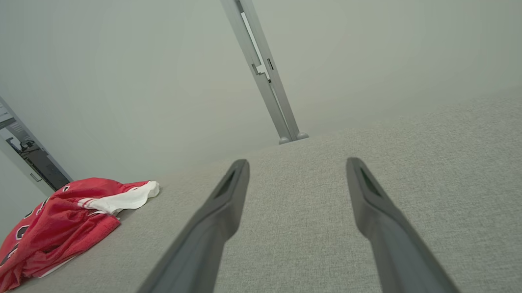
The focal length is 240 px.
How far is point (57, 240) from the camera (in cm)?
38.7
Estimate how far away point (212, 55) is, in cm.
73.1
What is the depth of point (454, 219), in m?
0.222
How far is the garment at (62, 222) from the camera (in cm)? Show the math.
True size ≈ 10.9 cm
Edges: (46, 199), (83, 252)
Size in the image = √((83 − 46)² + (252 − 199)²) = 65 px
Distance = focal length × true size ÷ size in the image = 240 × 10.9 ÷ 65 = 40.2 cm
